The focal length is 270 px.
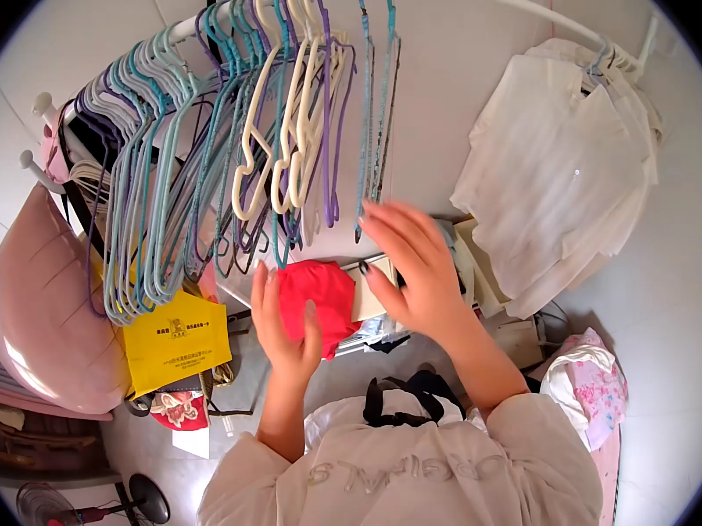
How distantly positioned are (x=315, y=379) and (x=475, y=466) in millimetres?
1184

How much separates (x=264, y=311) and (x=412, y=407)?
0.33 meters

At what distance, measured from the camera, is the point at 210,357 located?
38.9cm

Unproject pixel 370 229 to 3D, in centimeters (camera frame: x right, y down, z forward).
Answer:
(1.5, -2.5, 20.1)

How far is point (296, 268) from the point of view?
41.02 inches

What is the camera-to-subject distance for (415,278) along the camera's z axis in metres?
0.20

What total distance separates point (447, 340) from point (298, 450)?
25.7 centimetres

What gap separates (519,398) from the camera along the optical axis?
25.1 centimetres

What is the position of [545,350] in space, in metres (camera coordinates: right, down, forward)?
(0.971, 0.422, 1.028)

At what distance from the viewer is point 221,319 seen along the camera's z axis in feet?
1.49

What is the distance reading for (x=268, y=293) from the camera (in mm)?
231

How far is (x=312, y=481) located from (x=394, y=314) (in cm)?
17.3

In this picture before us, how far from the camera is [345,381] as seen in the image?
1281 millimetres

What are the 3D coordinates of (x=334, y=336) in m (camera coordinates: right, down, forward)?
(-0.060, 0.271, 0.966)

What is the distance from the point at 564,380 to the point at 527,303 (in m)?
0.29

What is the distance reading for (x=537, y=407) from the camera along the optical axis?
0.736 feet

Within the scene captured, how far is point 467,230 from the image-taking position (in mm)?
1097

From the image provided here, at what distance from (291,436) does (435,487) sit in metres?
0.20
